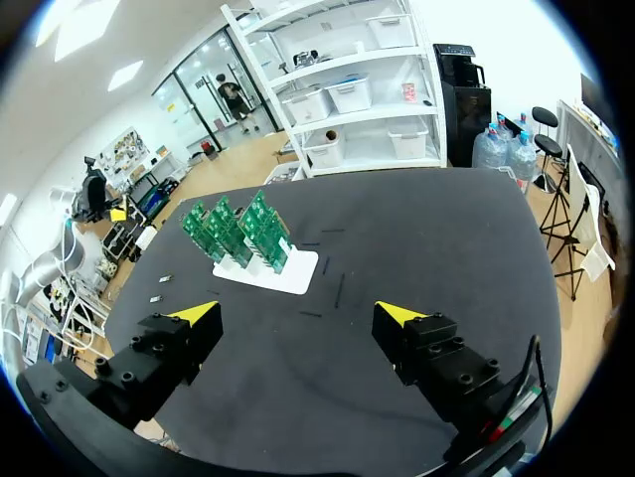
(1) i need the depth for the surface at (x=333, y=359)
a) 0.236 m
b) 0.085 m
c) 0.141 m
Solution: a)
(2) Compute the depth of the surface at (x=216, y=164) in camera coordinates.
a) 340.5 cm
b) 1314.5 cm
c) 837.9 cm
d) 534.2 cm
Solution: a)
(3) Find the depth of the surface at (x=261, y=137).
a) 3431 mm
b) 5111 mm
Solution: a)
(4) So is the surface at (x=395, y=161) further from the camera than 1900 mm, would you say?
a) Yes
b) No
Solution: b)
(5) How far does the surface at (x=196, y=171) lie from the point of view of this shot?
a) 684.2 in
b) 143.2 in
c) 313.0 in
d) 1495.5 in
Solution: b)
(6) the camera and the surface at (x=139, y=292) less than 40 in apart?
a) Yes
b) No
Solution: a)
